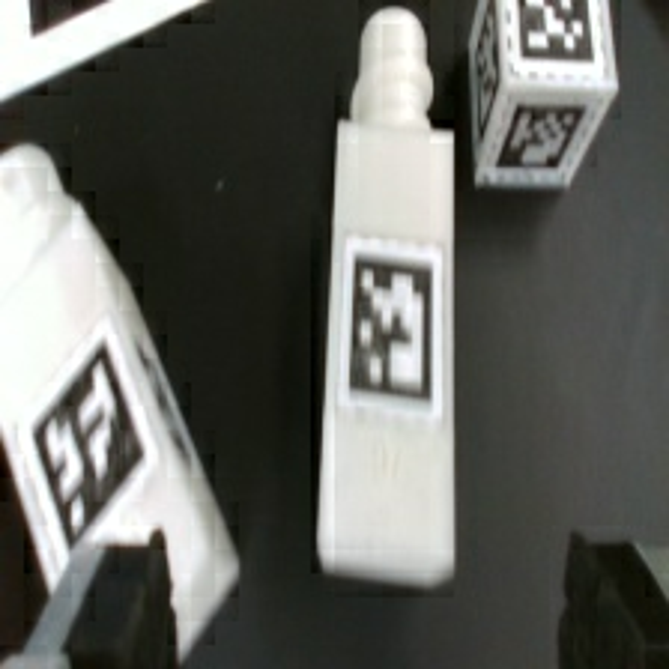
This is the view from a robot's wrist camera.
For the surface at 129,404 and the surface at 643,500, which is farther from the camera?
Options: the surface at 129,404 | the surface at 643,500
the surface at 643,500
Given the surface at 595,64 and the surface at 562,228, return the one closer to the camera.
Options: the surface at 562,228 | the surface at 595,64
the surface at 595,64
In three-dimensional space, how far apart are the surface at 129,404 and the surface at 470,270?
Options: 3.3 cm | 10.1 cm | 17.6 cm | 5.8 cm
10.1 cm
Find the distance between the surface at 82,186 and the camera.
Options: 15.6 cm | 8.9 cm
15.6 cm
Camera-to-surface at 240,294 range?
Options: 14.9 cm | 10.2 cm
14.9 cm
